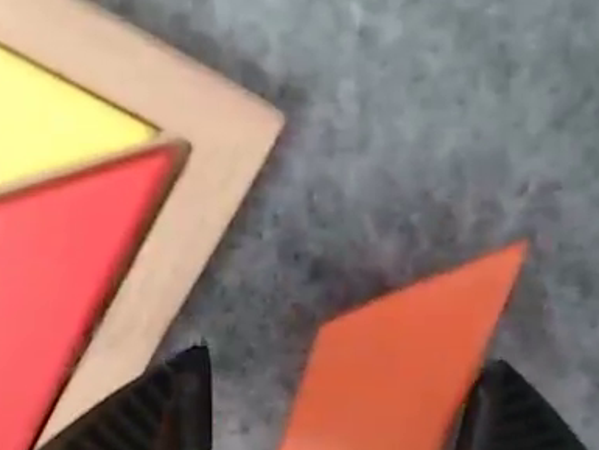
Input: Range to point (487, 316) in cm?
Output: 11.1
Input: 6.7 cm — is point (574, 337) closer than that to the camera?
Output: no
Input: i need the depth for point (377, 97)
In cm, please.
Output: 11.0
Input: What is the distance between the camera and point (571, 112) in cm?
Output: 11.4
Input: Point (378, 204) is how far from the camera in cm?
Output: 11.6
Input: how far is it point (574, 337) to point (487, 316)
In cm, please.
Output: 2.5
